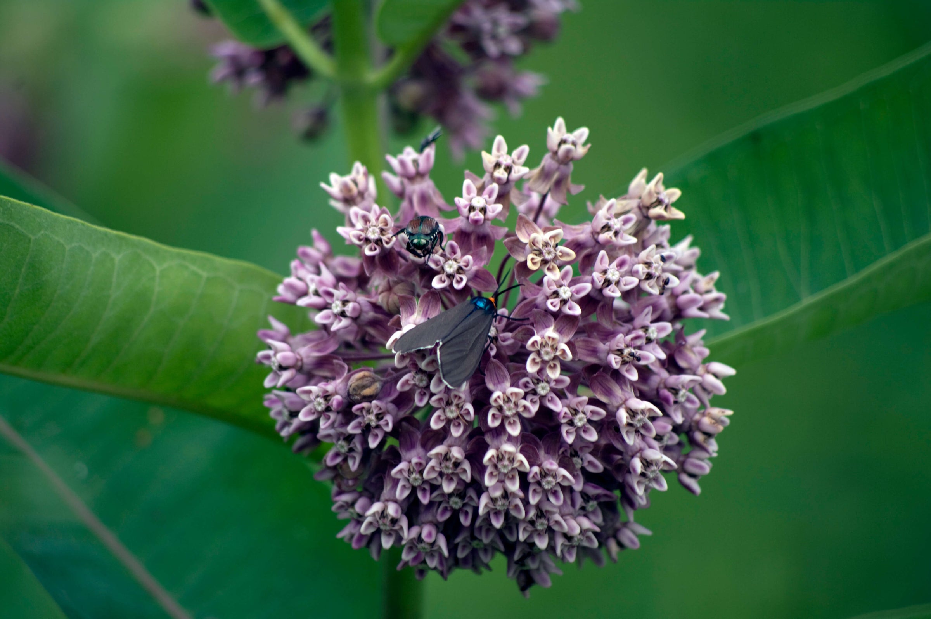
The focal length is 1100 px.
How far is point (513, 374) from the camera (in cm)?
18.7
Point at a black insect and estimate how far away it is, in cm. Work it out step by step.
Position in the image: (456, 337)
Opposite edges: (396, 352), (519, 285)
Apparent size = sqrt((519 - 396)^2 + (352 - 285)^2) = 140 px
Physical size: about 2.3 cm
Distance = focal length * physical size / apparent size = 1100 * 2.3 / 140 = 18.1 cm
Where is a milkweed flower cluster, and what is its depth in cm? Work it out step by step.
Position in the image: (533, 375)
Opposite edges: (269, 394), (724, 316)
Apparent size = sqrt((724 - 269)^2 + (394 - 316)^2) = 462 px
Physical size: about 8.1 cm
Distance = focal length * physical size / apparent size = 1100 * 8.1 / 462 = 19.3 cm
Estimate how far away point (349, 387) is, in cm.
19.0
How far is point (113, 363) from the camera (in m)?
0.198
